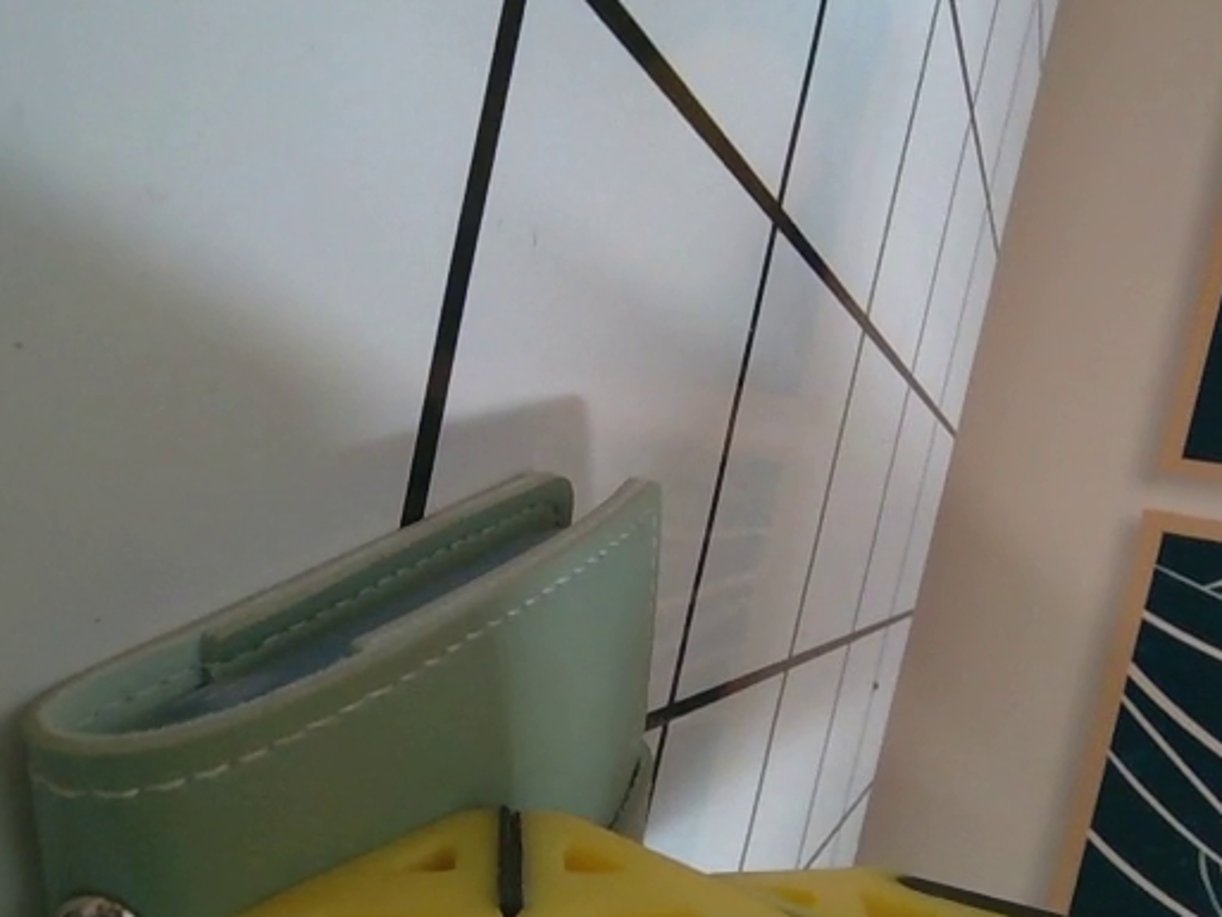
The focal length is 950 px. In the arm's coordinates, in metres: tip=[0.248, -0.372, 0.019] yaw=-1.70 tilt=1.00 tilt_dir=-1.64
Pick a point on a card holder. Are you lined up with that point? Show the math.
Card holder: pixel (456, 665)
Going straight down, the gripper lands at: (355, 788)
Gap right in the picture ~ -0.003 m
Gap up in the picture ~ 0.023 m
Picture right, in the arm's axes = (cos(yaw), sin(yaw)) = (cos(-1.70), sin(-1.70)) = (-0.129, -0.992)
Picture up, in the arm's axes = (-sin(yaw), cos(yaw)) = (0.992, -0.129)
Move = gap right * picture right + gap up * picture up = -0.003 * (-0.129, -0.992) + 0.023 * (0.992, -0.129) = (0.023, 0.000) m
New position = tip + move = (0.248, -0.372) + (0.023, 0.000) = (0.271, -0.372) m
Length of the move = sqrt(0.023**2 + 0.000**2) = 0.023 m
Lined up (within 0.02 m)? 0.023 >= 0.02, so no
